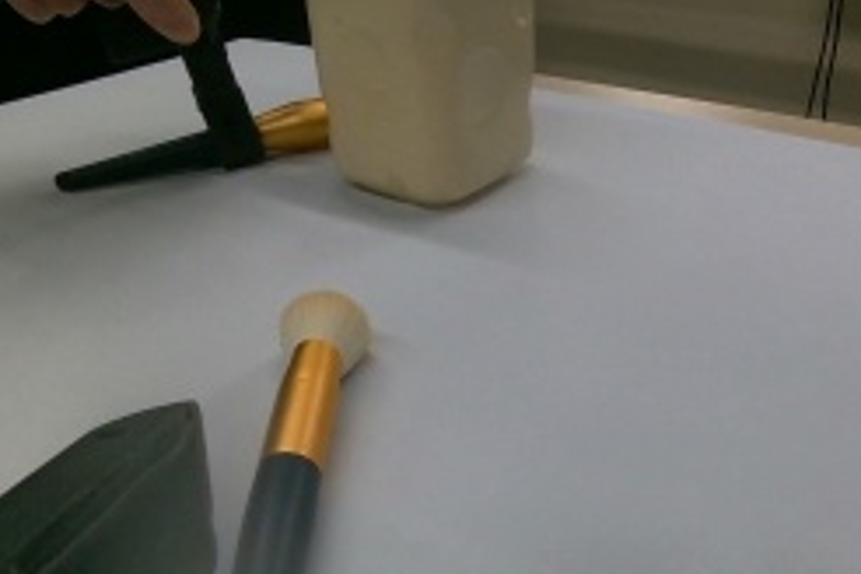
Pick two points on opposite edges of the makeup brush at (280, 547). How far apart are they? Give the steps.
Physical size: about 1.6 cm
Endpoints: (238, 539), (307, 553)
Apparent size = sqrt((307 - 238)^2 + (553 - 539)^2) = 70 px
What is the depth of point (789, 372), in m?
0.246
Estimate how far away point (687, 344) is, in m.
0.260
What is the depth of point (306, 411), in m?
0.210
